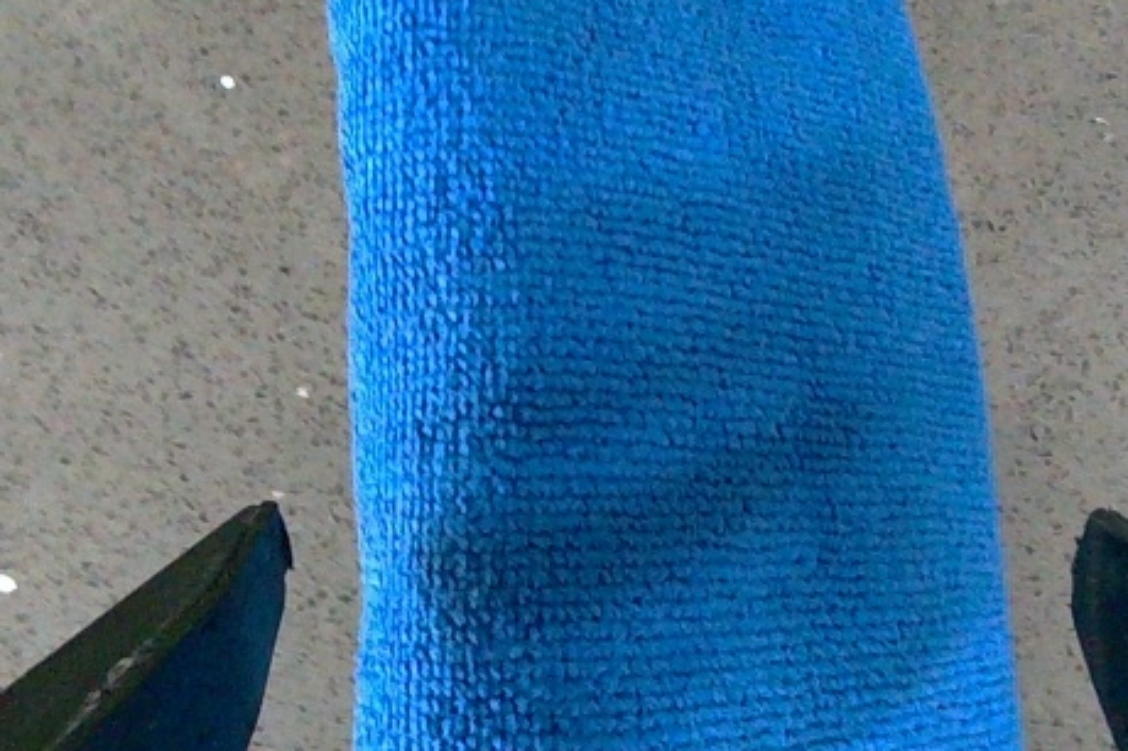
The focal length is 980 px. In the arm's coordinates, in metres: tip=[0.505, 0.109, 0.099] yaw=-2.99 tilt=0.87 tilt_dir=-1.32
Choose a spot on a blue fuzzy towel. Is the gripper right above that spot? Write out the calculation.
Blue fuzzy towel: pixel (646, 376)
Spot straight below the gripper: (669, 573)
Error right in the image: about -0.003 m
Error up in the image: about 0.025 m
Image right, in the arm's axes = (cos(yaw), sin(yaw)) = (cos(-2.99), sin(-2.99)) = (-0.989, -0.151)
Image up, in the arm's axes = (-sin(yaw), cos(yaw)) = (0.151, -0.989)
Move = error right * image right + error up * image up = -0.003 * (-0.989, -0.151) + 0.025 * (0.151, -0.989) = (0.007, -0.024) m
Target = tip + move = (0.505, 0.109) + (0.007, -0.024) = (0.512, 0.085) m
Length of the move = sqrt(0.007^2 + (-0.024)^2) = 0.025 m
Lined up (within 0.02 m)? 0.025 >= 0.02, so no
